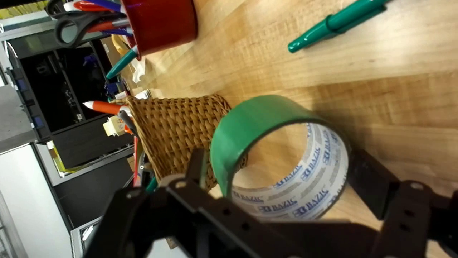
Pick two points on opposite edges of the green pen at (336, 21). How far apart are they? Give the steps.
True size ≈ 1.2 cm
Edge pixels: (333, 14), (343, 33)
Size in the image = √((343 - 333)² + (33 - 14)²) = 21 px
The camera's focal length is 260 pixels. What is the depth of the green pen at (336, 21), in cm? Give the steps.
Depth = focal length × true size / size in the image = 260 × 1.2 / 21 = 14.9 cm
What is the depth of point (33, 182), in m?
4.045
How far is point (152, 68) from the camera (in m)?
0.756
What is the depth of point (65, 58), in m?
2.903
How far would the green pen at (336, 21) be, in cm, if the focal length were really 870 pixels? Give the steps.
Depth = focal length × true size / size in the image = 870 × 1.2 / 21 = 49.7 cm
